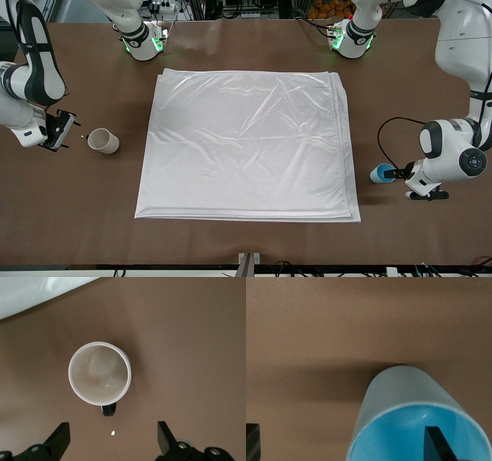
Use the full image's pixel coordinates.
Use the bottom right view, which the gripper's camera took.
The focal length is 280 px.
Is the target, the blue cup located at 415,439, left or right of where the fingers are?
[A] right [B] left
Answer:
A
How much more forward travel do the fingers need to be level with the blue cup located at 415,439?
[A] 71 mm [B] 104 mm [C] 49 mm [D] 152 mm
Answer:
C
